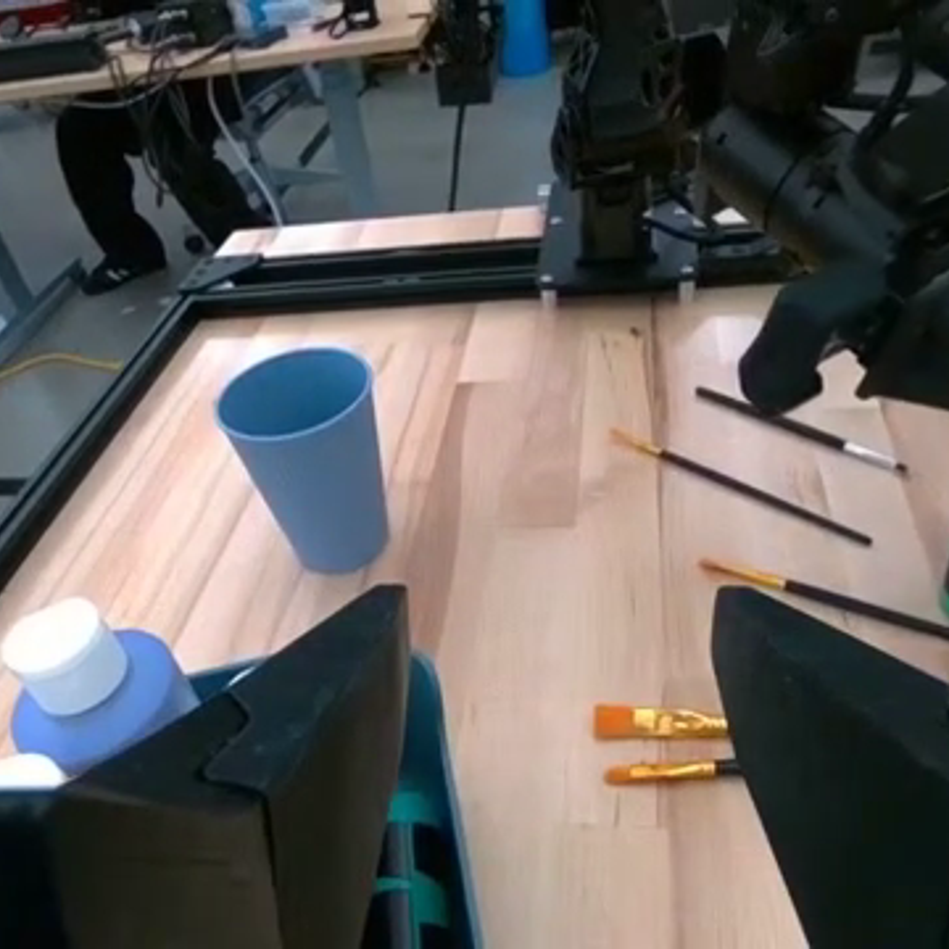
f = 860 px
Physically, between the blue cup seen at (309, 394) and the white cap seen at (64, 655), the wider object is the blue cup.
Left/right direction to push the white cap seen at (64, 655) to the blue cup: right.
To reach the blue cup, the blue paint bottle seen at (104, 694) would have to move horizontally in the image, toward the right.
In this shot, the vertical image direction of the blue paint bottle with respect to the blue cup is down.
